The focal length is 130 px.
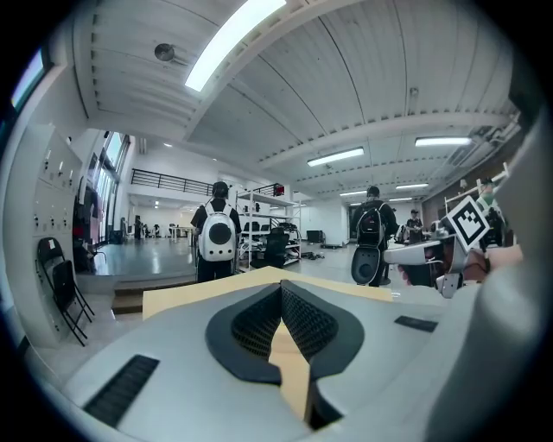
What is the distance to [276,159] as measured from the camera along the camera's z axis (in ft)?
9.38

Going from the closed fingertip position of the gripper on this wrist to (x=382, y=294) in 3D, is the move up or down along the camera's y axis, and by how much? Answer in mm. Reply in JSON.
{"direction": "down", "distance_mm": 351}

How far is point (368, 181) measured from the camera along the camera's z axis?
13.846 feet

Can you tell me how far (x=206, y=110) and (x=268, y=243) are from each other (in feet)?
8.10

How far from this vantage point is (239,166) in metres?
2.90

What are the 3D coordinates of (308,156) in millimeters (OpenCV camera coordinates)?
(750, -1523, 2916)

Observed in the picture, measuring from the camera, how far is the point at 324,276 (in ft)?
8.85

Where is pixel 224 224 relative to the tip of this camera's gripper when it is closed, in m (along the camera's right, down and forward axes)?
(-0.458, -0.018, 0.943)

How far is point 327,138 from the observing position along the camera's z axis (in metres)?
2.10

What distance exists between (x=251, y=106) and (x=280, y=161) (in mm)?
1448

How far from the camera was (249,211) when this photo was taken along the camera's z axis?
2.54 m

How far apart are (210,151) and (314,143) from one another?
2043 mm

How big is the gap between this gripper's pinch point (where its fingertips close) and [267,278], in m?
0.90

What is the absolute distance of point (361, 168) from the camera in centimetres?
327.7

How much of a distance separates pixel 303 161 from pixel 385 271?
3194 millimetres

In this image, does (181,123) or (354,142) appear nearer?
(181,123)

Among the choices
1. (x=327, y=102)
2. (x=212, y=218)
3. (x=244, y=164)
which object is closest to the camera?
(x=212, y=218)

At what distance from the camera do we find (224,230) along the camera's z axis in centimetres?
105.6

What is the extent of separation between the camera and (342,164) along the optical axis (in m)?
3.19

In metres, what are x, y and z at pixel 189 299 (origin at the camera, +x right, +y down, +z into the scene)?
(-0.438, 0.401, 0.518)

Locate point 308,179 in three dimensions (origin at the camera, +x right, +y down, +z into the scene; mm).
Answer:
(1071, -1372, 4309)

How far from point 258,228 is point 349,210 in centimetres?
445.7

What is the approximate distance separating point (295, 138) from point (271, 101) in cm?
95.0

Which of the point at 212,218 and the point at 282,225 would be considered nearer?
the point at 212,218

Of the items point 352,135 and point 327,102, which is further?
point 352,135

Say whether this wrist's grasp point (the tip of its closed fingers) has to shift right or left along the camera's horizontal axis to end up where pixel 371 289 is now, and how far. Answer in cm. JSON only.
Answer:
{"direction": "right", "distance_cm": 54.8}

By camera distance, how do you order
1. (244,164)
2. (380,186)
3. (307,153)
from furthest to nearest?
1. (380,186)
2. (244,164)
3. (307,153)
